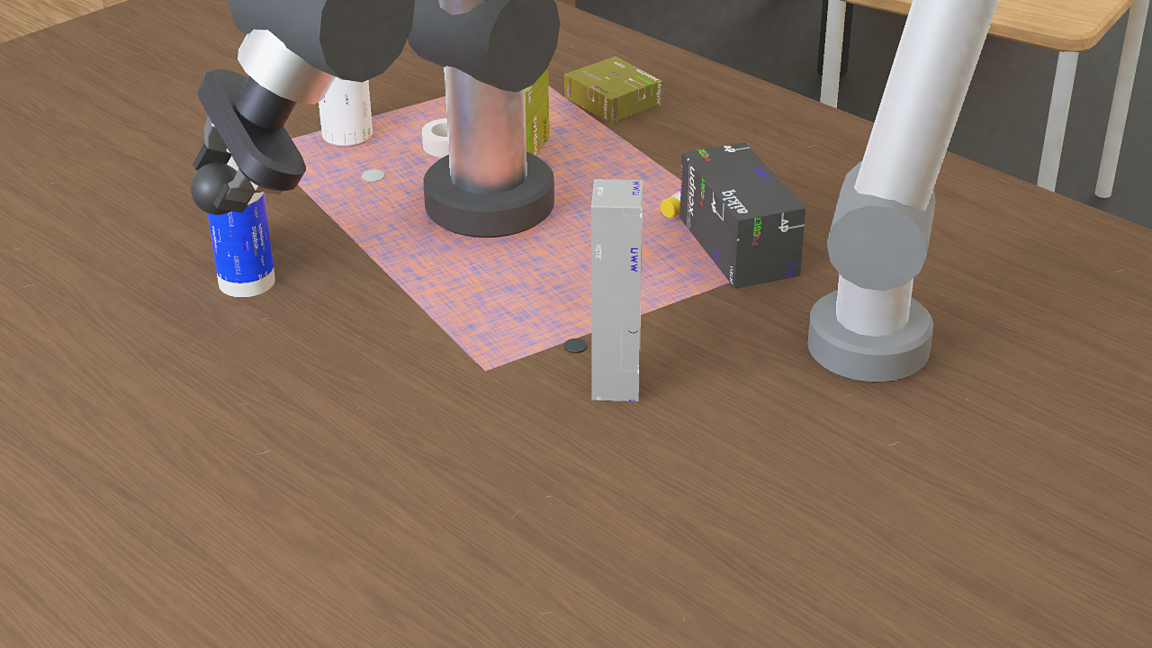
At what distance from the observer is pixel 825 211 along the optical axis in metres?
1.625

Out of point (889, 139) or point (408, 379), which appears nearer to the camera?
point (889, 139)

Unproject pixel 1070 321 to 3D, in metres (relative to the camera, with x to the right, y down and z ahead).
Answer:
(0.435, -0.002, 1.464)

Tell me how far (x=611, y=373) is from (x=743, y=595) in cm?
24.9

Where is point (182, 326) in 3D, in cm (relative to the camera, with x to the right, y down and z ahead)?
(-34.7, 0.2, 146.8)

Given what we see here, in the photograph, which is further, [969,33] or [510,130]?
[510,130]

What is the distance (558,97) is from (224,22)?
45.6cm

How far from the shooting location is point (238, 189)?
52.07 inches

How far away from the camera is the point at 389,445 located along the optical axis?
132.5 centimetres

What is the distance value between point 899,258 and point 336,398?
473 millimetres

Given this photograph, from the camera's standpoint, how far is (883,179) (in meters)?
1.307

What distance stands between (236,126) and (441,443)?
11.67 inches

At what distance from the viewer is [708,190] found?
1.526m

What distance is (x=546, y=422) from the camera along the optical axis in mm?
1349

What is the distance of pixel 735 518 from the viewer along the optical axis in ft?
4.098

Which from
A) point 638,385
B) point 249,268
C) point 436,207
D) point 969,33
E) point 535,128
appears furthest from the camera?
point 535,128

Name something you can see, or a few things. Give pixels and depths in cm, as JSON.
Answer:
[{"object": "box", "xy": [613, 89], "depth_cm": 178.4}, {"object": "ball", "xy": [211, 185], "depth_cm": 133.6}]

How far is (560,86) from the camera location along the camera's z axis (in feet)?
6.095
